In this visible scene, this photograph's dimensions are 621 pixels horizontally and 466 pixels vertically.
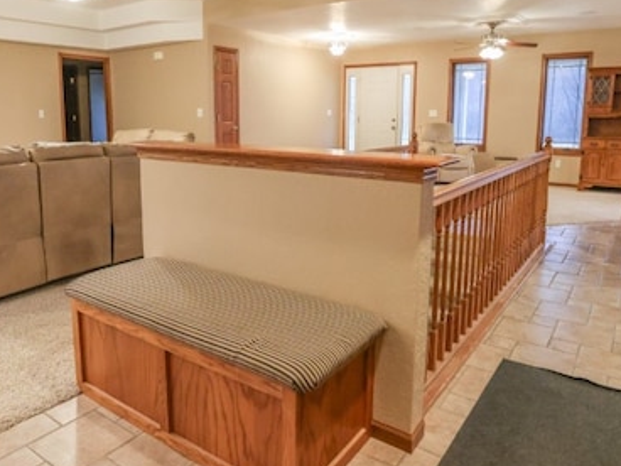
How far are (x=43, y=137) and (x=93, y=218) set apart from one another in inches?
188

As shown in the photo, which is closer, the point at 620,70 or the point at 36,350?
the point at 36,350

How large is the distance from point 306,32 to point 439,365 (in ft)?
22.3

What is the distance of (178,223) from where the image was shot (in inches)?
104

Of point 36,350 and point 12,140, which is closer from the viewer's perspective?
point 36,350

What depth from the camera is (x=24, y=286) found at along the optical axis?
11.5ft

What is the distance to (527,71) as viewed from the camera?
29.1 ft

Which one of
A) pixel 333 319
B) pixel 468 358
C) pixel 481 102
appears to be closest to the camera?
pixel 333 319

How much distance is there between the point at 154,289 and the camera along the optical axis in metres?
2.18

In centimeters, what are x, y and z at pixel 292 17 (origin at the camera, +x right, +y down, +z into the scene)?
(-24, -282, 672)

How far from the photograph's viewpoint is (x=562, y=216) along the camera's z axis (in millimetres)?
6561

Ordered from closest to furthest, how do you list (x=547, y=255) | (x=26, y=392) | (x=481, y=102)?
(x=26, y=392) < (x=547, y=255) < (x=481, y=102)

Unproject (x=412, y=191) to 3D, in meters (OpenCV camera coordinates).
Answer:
(0.36, -0.15, 1.87)

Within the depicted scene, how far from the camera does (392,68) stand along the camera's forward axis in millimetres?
10115

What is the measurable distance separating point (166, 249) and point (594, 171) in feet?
25.8

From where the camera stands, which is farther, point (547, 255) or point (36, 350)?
point (547, 255)

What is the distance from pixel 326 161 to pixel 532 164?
2.63 m

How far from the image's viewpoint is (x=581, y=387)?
262cm

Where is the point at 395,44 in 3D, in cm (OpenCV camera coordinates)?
(158, -356, 983)

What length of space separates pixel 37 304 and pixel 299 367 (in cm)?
254

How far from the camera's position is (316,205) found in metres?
2.11

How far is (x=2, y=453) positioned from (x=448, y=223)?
2074 mm

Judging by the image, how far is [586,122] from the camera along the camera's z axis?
8479 mm
